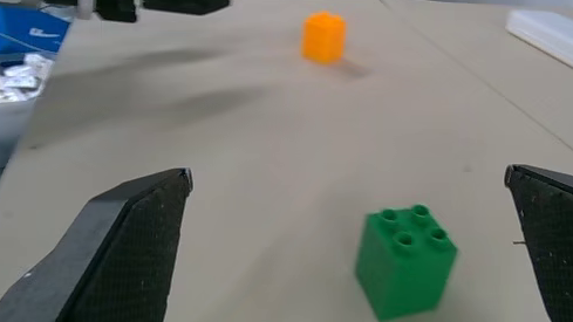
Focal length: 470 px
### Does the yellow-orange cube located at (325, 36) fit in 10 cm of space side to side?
Yes

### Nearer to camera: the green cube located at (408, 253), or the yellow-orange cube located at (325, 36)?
The green cube

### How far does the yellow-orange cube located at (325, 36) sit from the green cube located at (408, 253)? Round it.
29 cm

